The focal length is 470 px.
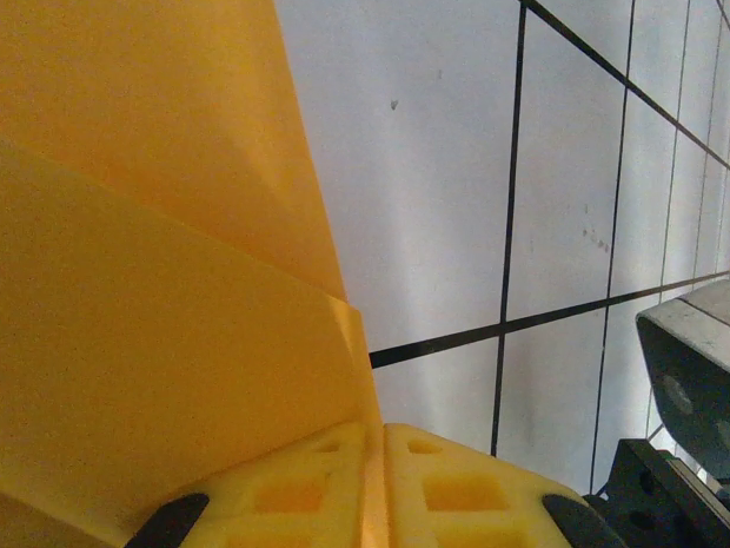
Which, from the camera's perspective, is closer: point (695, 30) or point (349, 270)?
point (349, 270)

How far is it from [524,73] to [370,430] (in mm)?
116

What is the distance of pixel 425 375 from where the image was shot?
0.12 meters

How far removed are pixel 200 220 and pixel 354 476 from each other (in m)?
0.04

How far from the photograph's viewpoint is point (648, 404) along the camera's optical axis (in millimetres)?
293

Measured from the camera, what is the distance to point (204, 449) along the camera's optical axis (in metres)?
0.07

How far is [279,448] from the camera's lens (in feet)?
0.26

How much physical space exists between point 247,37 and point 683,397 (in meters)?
0.12

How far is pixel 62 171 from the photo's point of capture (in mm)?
55

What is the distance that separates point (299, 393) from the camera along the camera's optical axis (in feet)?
0.25

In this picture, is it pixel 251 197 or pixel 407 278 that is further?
pixel 407 278

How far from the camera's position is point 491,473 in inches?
2.76

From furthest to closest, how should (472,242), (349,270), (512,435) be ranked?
(512,435) → (472,242) → (349,270)

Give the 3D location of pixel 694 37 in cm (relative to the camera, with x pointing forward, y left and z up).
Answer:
(28.9, -20.6, 14.8)

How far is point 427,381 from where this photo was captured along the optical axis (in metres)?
0.12

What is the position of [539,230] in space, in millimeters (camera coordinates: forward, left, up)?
(159, -60, 15)

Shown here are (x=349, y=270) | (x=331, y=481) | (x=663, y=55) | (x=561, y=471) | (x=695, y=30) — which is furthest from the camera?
(x=695, y=30)

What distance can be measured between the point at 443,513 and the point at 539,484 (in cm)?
1.6

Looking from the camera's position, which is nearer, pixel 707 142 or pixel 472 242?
pixel 472 242

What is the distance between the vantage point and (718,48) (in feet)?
1.13

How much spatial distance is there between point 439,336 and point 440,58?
70 mm

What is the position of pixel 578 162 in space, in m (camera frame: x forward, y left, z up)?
(0.178, -0.082, 0.043)
